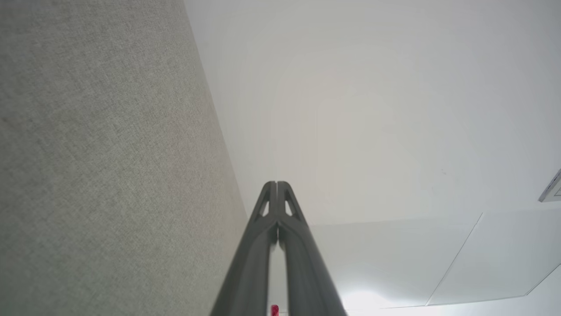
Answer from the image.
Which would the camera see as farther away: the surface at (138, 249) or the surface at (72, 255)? the surface at (138, 249)
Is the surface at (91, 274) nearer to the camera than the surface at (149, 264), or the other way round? the surface at (91, 274)
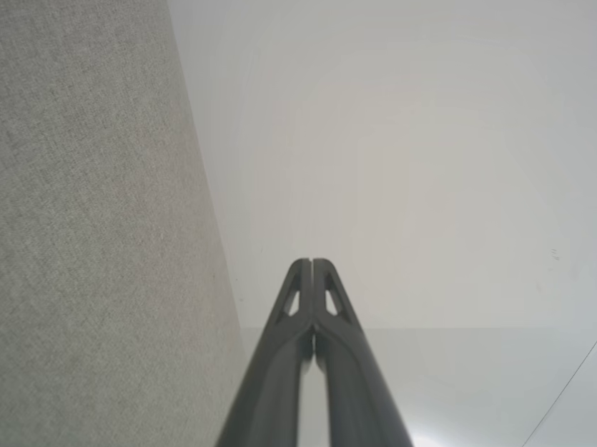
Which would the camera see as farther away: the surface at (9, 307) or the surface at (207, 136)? the surface at (207, 136)
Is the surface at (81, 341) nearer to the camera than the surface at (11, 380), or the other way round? the surface at (11, 380)
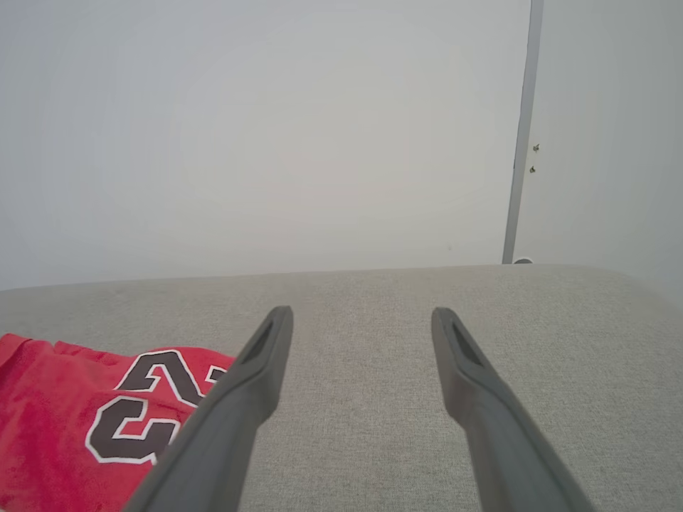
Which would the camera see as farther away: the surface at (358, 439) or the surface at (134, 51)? the surface at (134, 51)
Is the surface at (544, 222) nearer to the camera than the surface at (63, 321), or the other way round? the surface at (63, 321)
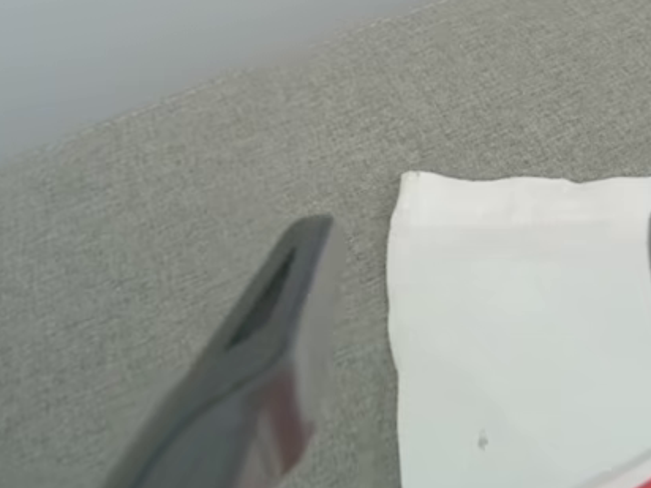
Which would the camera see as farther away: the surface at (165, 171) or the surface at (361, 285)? the surface at (165, 171)
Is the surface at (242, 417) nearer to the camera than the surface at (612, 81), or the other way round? the surface at (242, 417)
